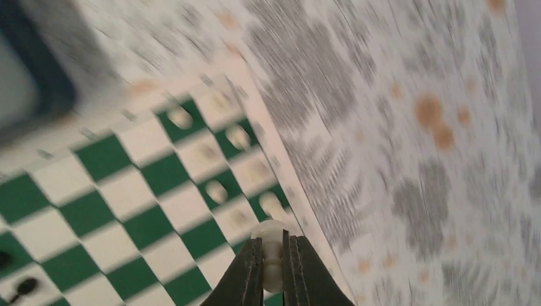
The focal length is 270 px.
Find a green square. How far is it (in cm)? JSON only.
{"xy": [23, 200], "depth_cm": 22.6}
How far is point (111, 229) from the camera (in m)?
0.25
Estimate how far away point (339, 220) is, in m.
0.31
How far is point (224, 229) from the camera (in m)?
0.27
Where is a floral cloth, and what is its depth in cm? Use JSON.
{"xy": [389, 76], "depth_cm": 30.1}
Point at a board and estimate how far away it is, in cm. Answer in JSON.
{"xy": [120, 232], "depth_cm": 24.9}
